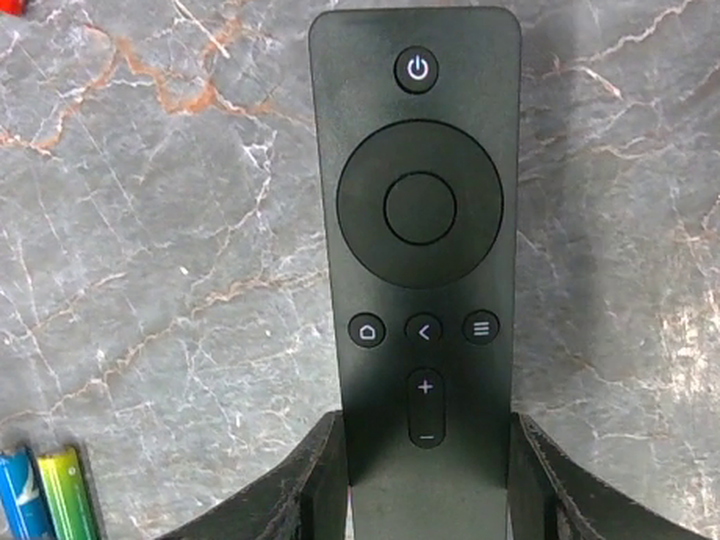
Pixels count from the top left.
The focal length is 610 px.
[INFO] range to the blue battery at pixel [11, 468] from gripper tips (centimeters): 13.6
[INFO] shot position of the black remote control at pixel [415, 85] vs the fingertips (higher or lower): higher
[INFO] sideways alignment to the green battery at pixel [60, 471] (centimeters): left 11.2
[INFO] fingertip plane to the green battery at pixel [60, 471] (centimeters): 1.0
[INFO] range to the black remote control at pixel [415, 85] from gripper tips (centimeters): 7.8
